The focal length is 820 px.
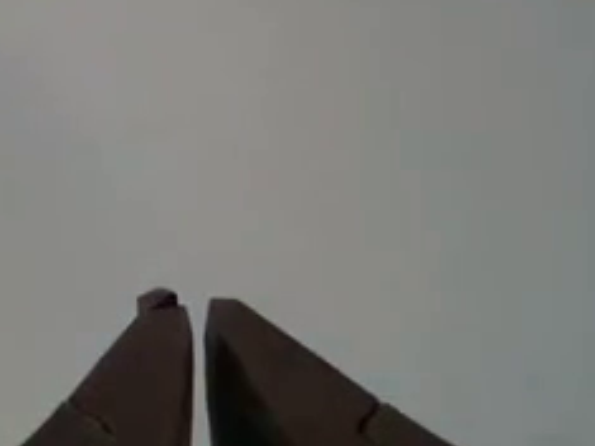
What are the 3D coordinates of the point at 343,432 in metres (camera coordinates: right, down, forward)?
(0.003, 0.017, 0.072)

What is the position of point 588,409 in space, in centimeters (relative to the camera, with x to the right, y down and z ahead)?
(9.5, 6.2, 30.6)

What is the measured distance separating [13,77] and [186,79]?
0.094 meters

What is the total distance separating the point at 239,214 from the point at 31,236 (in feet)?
0.308

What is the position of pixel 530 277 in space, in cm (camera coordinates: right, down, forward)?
(8.4, 2.0, 33.1)

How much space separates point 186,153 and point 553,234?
0.154 metres

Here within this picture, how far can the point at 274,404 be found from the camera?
7.7cm

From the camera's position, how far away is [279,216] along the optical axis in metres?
0.352

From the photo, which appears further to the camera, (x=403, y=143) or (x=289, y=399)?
(x=403, y=143)

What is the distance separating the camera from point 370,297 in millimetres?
331

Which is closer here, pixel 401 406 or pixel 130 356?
pixel 130 356

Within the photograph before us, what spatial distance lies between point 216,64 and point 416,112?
0.319 feet

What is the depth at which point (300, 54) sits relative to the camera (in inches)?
15.66

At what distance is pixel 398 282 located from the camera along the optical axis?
33.3cm

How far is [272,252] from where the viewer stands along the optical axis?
34.3 cm

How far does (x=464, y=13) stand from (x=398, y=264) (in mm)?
136

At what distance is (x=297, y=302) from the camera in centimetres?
33.0

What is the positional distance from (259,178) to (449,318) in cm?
9.7

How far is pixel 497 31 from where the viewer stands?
1.293ft

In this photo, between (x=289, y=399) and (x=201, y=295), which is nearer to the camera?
(x=289, y=399)

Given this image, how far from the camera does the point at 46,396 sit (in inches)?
12.47
